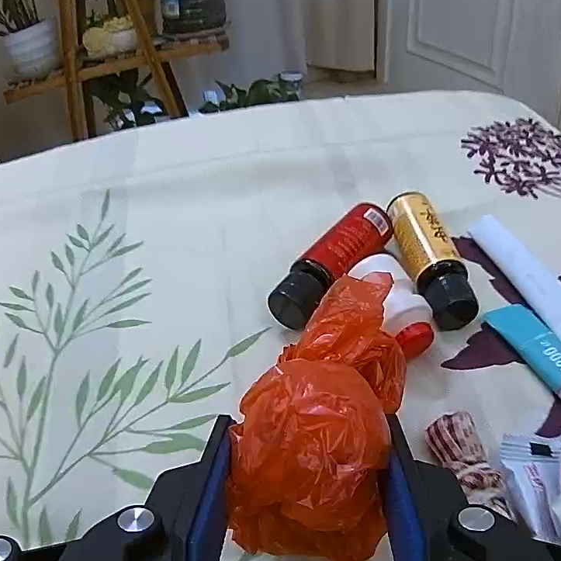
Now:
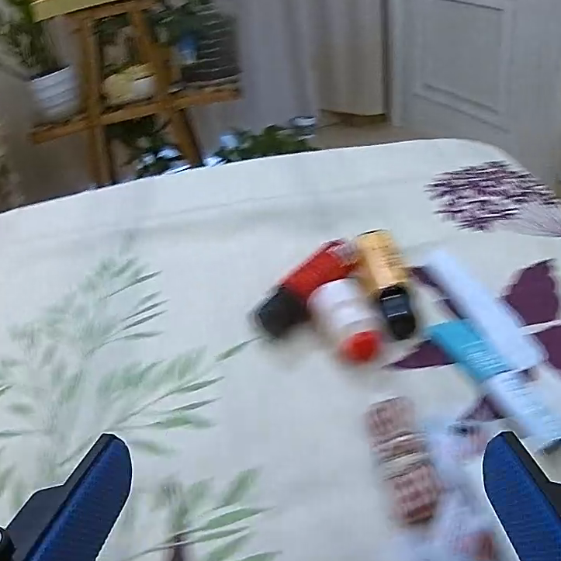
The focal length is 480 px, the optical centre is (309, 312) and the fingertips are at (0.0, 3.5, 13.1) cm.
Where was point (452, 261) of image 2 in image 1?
[506, 232]
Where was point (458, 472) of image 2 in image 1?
[546, 511]
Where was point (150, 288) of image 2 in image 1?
[134, 262]
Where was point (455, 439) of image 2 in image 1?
[538, 466]
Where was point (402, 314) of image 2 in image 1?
[465, 298]
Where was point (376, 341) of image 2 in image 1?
[432, 333]
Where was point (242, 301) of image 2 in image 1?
[249, 280]
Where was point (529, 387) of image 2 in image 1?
out of view
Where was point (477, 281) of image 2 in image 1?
[536, 257]
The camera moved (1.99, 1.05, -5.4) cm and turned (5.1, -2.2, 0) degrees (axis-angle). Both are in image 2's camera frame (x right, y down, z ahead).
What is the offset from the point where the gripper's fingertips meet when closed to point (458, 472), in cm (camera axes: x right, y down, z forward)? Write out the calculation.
In image 1: (546, 511)
Lens distortion: too large to triangulate
Depth by eye ≈ 17.1 cm
Right of the camera ≈ 5.7 cm
Down from the camera ≈ 6.2 cm
From the fingertips = (right, down, depth) - fingertips = (5.7, 6.2, 17.1) - (0.0, 3.5, 13.1) = (5.7, 2.7, 4.0) cm
Is that point where the fingertips would close? no
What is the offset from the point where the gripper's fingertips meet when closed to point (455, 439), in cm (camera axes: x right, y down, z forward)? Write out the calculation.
In image 1: (538, 466)
Lens distortion: too large to triangulate
Depth by eye ≈ 18.5 cm
Right of the camera ≈ 6.0 cm
Down from the camera ≈ 5.2 cm
From the fingertips = (right, down, depth) - fingertips = (6.0, 5.2, 18.5) - (0.0, 3.5, 13.1) = (6.0, 1.7, 5.4) cm
Is that point where the fingertips would close? no
